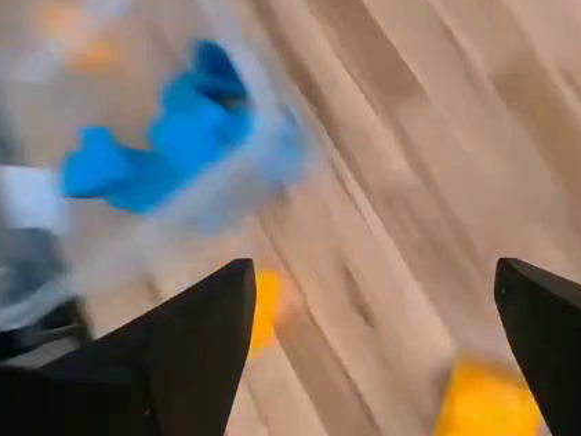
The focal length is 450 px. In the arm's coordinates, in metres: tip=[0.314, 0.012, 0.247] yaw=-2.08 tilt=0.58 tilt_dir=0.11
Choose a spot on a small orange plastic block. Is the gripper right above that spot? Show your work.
Small orange plastic block: pixel (490, 417)
Going straight down, the gripper lands at: (469, 255)
Gap right in the picture ≈ 0.013 m
Gap up in the picture ≈ -0.110 m
Picture right, in the arm's axes = (cos(yaw), sin(yaw)) = (cos(-2.08), sin(-2.08)) = (-0.487, -0.873)
Picture up, in the arm's axes = (-sin(yaw), cos(yaw)) = (0.873, -0.487)
Move = gap right × picture right + gap up × picture up = 0.013 × (-0.487, -0.873) + (-0.110) × (0.873, -0.487) = (-0.102, 0.042) m
Goal = tip + move = (0.314, 0.012) + (-0.102, 0.042) = (0.212, 0.054) m
Length of the move = √((-0.102)² + 0.042²) = 0.110 m
Lined up (within 0.02 m)? 0.110 ≥ 0.02, so no
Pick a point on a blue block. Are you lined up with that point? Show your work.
Blue block: pixel (98, 169)
Going straight down, the gripper lands at: (469, 255)
Gap right in the picture ≈ -0.297 m
Gap up in the picture ≈ 0.072 m
Picture right, in the arm's axes = (cos(yaw), sin(yaw)) = (cos(-2.08), sin(-2.08)) = (-0.487, -0.873)
Picture up, in the arm's axes = (-sin(yaw), cos(yaw)) = (0.873, -0.487)
Move = gap right × picture right + gap up × picture up = -0.297 × (-0.487, -0.873) + 0.072 × (0.873, -0.487) = (0.207, 0.224) m
Goal = tip + move = (0.314, 0.012) + (0.207, 0.224) = (0.521, 0.236) m
Length of the move = √(0.207² + 0.224²) = 0.305 m
Lined up (within 0.02 m)? 0.305 ≥ 0.02, so no
